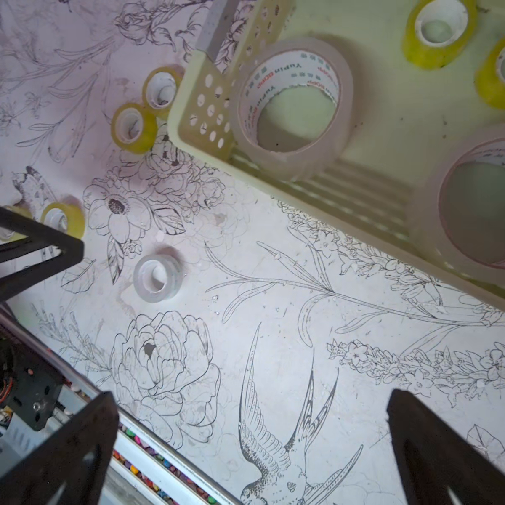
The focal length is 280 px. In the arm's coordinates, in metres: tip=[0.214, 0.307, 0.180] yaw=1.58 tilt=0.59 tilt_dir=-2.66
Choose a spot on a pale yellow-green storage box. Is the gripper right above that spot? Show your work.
Pale yellow-green storage box: pixel (417, 109)
Where the gripper would land: (309, 318)
Offset right in the picture: about 0.089 m
Offset up in the picture: about 0.166 m
Picture right, in the arm's axes = (cos(yaw), sin(yaw)) = (cos(1.58), sin(1.58)) = (-0.009, 1.000)
Picture up, in the arm's axes = (-sin(yaw), cos(yaw)) = (-1.000, -0.009)
Move = offset right * picture right + offset up * picture up = 0.089 * (-0.009, 1.000) + 0.166 * (-1.000, -0.009) = (-0.167, 0.088) m
New position = tip + move = (0.214, 0.307) + (-0.167, 0.088) = (0.047, 0.395) m
Length of the move = sqrt((-0.167)^2 + 0.088^2) = 0.189 m
Lined up (within 0.02 m)? 0.189 >= 0.02, so no
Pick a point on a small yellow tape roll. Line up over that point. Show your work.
Small yellow tape roll: pixel (133, 125)
Where the gripper would land: (309, 318)
Offset right in the picture: about -0.188 m
Offset up in the picture: about 0.185 m
Picture right, in the arm's axes = (cos(yaw), sin(yaw)) = (cos(1.58), sin(1.58)) = (-0.009, 1.000)
Picture up, in the arm's axes = (-sin(yaw), cos(yaw)) = (-1.000, -0.009)
Move = offset right * picture right + offset up * picture up = -0.188 * (-0.009, 1.000) + 0.185 * (-1.000, -0.009) = (-0.183, -0.190) m
New position = tip + move = (0.214, 0.307) + (-0.183, -0.190) = (0.031, 0.117) m
Length of the move = sqrt((-0.183)^2 + (-0.190)^2) = 0.264 m
Already lined up (within 0.02 m)? 0.264 >= 0.02, so no
